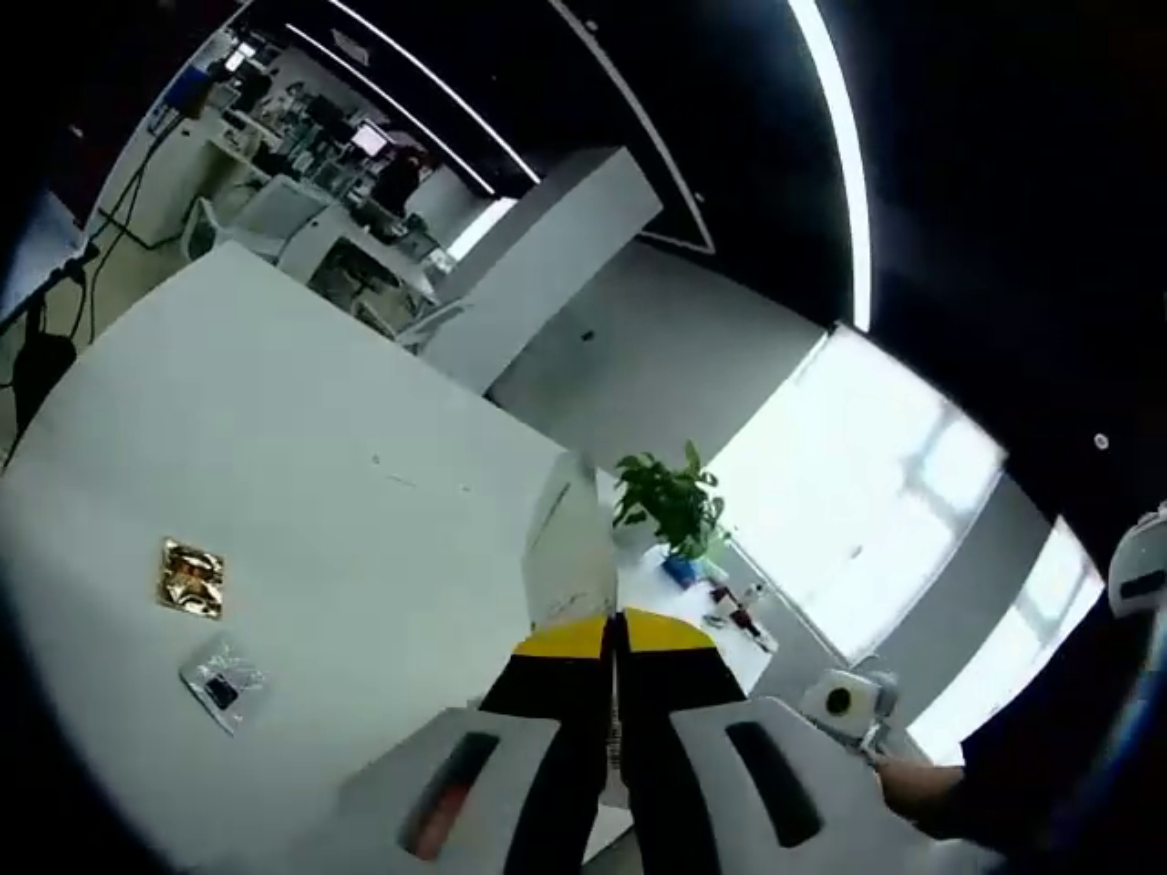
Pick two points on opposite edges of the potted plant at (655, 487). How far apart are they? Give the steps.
Actual span ≈ 36.5 cm
Endpoints: (623, 459), (713, 536)
Span in the image = sqrt((713 - 623)^2 + (536 - 459)^2) = 118 px
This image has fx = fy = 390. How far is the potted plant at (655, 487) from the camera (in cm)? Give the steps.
Distance from the camera = focal length * actual span / span in the image = 390 * 36.5 / 118 = 120.6 cm
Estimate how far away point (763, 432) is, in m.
2.588
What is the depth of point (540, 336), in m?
4.138
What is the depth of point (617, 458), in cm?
311.4
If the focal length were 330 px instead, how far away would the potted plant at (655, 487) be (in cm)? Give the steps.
Distance from the camera = focal length * actual span / span in the image = 330 * 36.5 / 118 = 102.1 cm
